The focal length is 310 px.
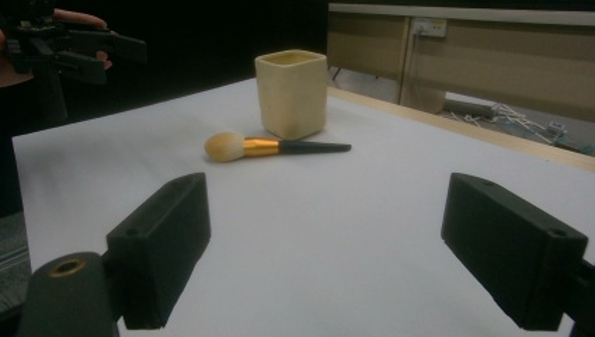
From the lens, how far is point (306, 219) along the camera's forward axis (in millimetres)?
300

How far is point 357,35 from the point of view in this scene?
6.263 ft

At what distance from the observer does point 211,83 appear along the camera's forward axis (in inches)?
45.91

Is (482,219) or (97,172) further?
(97,172)

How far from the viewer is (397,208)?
310 mm

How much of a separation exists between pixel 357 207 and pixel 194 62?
3.222ft

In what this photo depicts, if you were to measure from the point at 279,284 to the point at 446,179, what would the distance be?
230 mm

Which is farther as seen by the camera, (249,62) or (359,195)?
(249,62)

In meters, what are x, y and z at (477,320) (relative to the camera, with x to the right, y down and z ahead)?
(0.122, 0.103, 0.204)

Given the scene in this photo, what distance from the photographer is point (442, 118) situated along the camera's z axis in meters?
0.546

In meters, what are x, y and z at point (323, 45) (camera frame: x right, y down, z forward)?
(0.124, -0.580, 1.441)

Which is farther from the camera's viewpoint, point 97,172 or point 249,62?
point 249,62

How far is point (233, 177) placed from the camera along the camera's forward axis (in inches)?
14.59

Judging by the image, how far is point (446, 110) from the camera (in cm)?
235.4

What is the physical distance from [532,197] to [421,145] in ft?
0.470

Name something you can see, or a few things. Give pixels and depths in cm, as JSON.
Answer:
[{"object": "cream square cup", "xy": [291, 94], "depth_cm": 40.3}, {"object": "makeup brush", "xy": [268, 148], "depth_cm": 40.4}]

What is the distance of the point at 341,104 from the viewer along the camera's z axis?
0.568 meters

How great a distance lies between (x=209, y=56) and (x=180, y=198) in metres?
1.153
